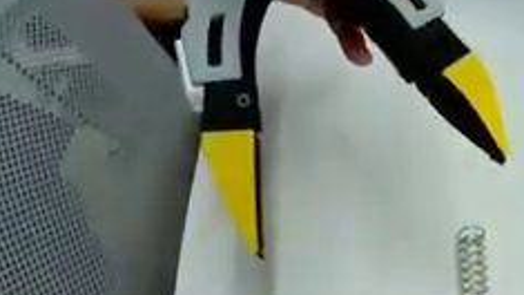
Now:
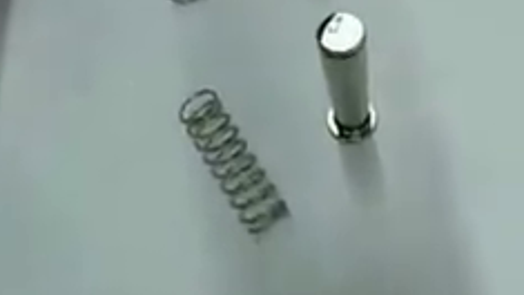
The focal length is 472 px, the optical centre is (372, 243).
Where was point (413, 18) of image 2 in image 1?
out of view
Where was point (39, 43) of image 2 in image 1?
out of view
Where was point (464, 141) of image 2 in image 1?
out of view
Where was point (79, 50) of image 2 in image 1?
out of view
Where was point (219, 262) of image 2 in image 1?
out of view
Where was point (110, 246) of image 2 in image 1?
out of view
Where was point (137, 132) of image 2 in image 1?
out of view
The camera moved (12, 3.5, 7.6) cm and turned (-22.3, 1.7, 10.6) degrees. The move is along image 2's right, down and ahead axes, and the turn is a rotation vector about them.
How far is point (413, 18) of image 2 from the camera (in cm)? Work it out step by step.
Same point in image 1: out of view, so can't triangulate
Estimated depth ≈ 16.5 cm
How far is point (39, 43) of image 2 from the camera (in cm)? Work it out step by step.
Same point in image 1: out of view, so can't triangulate
Estimated depth ≈ 16.6 cm
